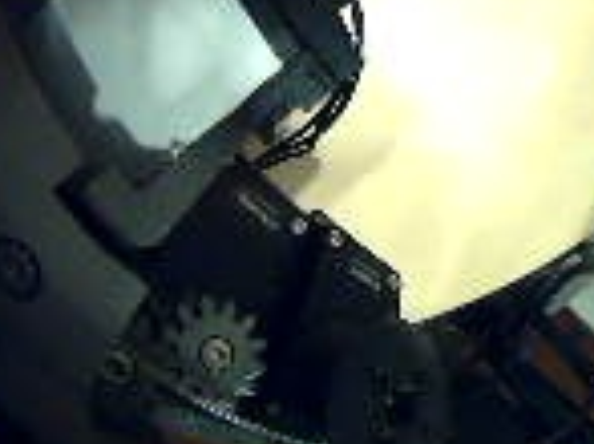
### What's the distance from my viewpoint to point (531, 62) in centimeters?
9.0 cm or so.

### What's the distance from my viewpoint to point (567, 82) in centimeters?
10.1 cm or so.

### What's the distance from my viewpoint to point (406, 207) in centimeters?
13.7 cm or so.

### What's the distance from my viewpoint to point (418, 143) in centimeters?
11.1 cm or so.

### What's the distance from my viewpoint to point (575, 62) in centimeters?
9.3 cm or so.

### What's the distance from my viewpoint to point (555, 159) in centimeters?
14.0 cm or so.

